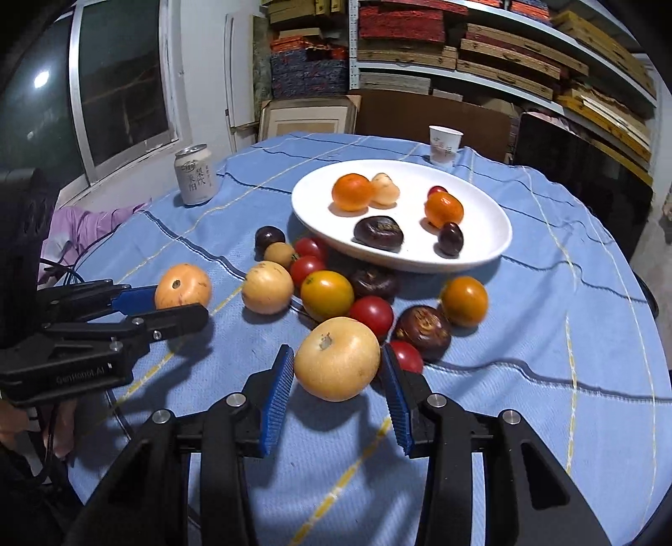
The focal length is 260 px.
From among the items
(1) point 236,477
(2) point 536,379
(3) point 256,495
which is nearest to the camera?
(1) point 236,477

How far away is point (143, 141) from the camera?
2.957 ft

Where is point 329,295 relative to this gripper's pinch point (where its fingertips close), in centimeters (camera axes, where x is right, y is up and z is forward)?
(-0.7, 3.0, 4.5)

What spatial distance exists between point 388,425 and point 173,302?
15.3 cm

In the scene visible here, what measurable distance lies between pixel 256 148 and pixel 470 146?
1095 mm

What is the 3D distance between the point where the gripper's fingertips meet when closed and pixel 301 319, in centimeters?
7.4

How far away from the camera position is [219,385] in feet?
0.500

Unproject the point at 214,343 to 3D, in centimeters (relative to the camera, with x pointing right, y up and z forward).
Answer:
(-9.3, -4.3, 17.7)

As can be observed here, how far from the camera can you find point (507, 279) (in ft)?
0.750

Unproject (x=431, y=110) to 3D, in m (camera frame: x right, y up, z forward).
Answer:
(0.489, 0.911, 1.050)

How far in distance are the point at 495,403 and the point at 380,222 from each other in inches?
7.32

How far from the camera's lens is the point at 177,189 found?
398 mm

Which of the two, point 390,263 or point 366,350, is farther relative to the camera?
point 390,263

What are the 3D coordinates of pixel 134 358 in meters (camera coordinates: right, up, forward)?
(-0.100, -0.036, 0.095)

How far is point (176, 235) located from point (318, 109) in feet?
4.397

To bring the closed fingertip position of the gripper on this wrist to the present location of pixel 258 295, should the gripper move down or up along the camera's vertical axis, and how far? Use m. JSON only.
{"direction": "up", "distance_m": 0.030}

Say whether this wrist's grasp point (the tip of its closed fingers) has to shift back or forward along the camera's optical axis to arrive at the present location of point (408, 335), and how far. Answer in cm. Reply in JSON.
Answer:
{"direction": "forward", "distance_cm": 3.4}

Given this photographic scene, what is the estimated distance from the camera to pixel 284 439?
12.9 centimetres

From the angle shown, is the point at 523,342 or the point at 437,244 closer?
the point at 523,342

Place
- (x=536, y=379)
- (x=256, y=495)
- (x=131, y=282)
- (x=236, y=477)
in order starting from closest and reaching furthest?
(x=236, y=477)
(x=256, y=495)
(x=536, y=379)
(x=131, y=282)

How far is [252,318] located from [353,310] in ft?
0.265

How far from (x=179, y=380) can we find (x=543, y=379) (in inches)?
10.71

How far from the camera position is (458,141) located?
0.438 metres

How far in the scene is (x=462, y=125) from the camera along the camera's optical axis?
102.6 cm

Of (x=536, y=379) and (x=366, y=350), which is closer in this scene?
(x=366, y=350)

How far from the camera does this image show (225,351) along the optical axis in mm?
173

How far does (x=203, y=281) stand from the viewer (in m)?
0.155
